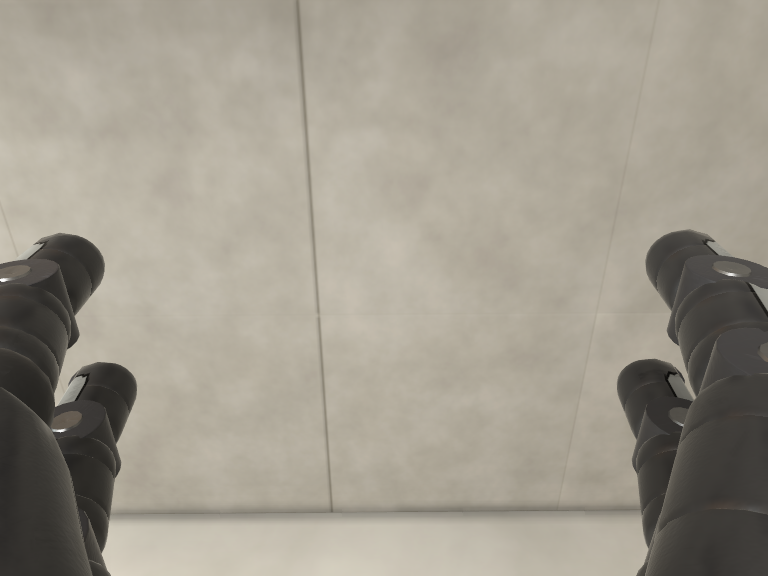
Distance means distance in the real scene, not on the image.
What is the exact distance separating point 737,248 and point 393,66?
0.78m

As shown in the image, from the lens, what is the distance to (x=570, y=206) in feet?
3.34

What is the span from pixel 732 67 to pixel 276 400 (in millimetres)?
1121

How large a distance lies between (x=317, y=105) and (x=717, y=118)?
0.72 m

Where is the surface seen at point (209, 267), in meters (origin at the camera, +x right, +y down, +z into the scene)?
(-0.359, -0.042, 1.070)

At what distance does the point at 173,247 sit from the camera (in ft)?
3.45

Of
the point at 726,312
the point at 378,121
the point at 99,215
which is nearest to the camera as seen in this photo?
the point at 726,312

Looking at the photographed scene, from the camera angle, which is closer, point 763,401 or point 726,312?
point 763,401

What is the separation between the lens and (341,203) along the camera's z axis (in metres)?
1.01

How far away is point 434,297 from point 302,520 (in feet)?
2.36

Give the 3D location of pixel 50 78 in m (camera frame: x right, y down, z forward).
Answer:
(-0.582, -0.366, 0.910)

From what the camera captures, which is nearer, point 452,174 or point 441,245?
point 452,174

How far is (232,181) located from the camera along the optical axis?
0.99 meters

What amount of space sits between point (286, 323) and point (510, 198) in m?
0.53

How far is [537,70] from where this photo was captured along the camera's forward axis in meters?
0.91

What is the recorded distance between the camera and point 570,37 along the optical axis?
0.89m

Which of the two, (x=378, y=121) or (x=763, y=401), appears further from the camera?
(x=378, y=121)

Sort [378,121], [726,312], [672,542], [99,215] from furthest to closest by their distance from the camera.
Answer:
[99,215] → [378,121] → [726,312] → [672,542]

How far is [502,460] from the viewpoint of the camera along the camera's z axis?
1.31 meters

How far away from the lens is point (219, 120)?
94.3 centimetres

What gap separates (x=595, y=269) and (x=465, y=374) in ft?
1.19

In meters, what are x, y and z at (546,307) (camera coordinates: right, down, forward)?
(0.348, 0.042, 1.117)

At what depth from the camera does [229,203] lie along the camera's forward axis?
1.01 meters
